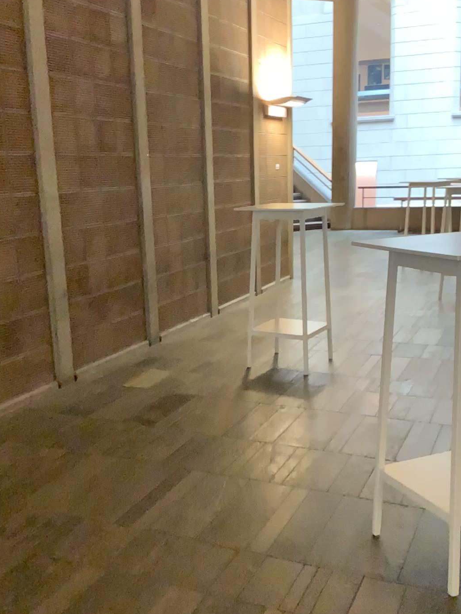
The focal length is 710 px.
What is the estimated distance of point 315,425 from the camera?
4.08 meters

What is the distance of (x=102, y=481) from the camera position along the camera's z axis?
3.38 m

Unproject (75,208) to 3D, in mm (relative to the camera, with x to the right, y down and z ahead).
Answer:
(-1074, -683, 4964)

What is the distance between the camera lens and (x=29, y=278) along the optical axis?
4.60 metres

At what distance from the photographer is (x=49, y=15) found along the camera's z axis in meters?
4.71

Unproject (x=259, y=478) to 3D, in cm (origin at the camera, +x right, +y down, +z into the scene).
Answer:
(14, 82, 339)

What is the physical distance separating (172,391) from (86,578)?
2.12 meters

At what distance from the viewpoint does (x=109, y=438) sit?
12.9 ft

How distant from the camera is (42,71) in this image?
15.3 feet

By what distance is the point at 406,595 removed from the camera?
95.7 inches

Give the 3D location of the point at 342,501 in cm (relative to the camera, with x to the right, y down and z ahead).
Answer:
(50, 86, 314)

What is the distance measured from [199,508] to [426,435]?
4.47 ft

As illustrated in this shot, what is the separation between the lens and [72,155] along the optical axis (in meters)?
4.95

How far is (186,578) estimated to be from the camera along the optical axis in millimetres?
2573
